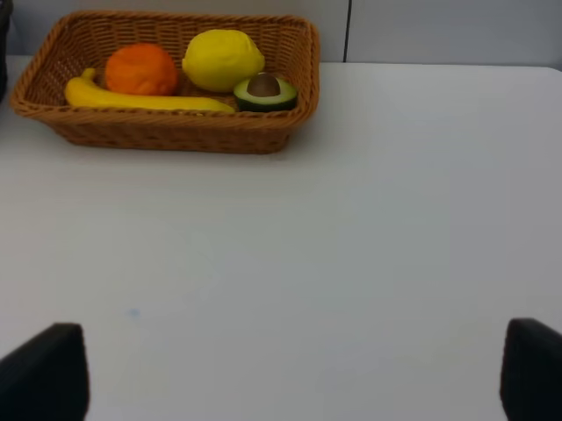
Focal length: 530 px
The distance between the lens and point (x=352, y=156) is 0.549 m.
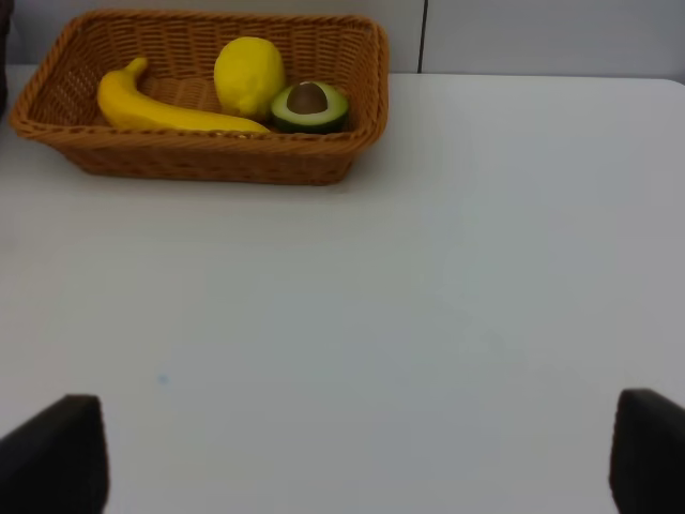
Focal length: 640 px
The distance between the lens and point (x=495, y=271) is 0.483 m.
